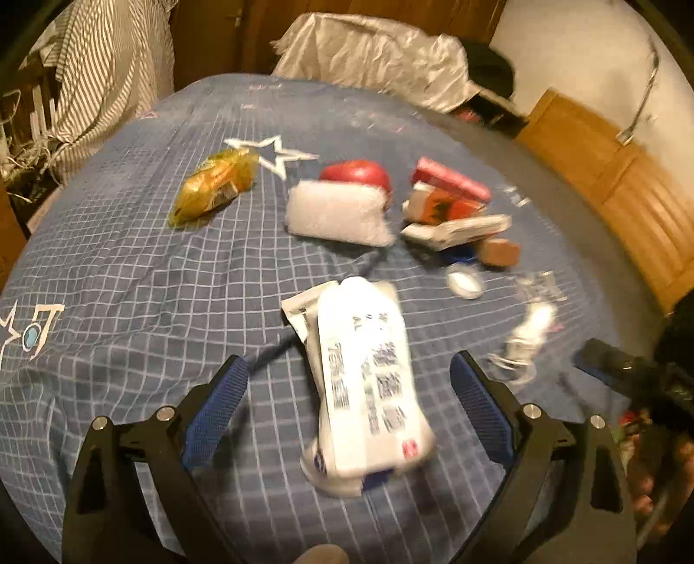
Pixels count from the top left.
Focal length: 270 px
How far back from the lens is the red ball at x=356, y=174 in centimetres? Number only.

23.3

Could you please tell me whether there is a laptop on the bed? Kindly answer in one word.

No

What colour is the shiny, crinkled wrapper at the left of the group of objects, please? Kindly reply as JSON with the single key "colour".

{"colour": "yellow"}

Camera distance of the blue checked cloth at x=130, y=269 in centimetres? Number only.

15.6

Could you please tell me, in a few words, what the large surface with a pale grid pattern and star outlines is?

A bed sheet

